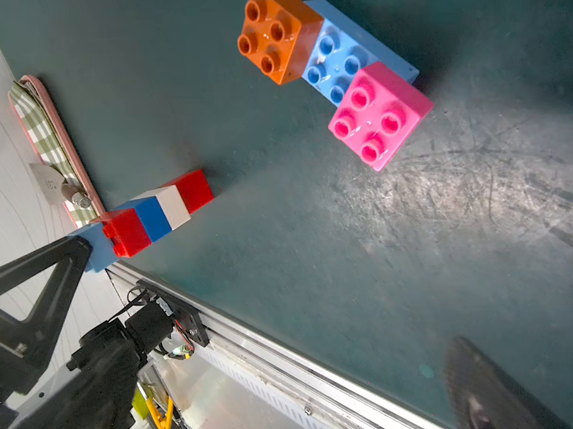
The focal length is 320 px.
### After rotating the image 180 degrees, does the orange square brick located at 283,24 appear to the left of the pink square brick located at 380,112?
No.

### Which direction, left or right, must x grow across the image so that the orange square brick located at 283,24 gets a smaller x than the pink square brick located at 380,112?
Right.

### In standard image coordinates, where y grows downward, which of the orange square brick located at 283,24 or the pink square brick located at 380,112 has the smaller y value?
The orange square brick.

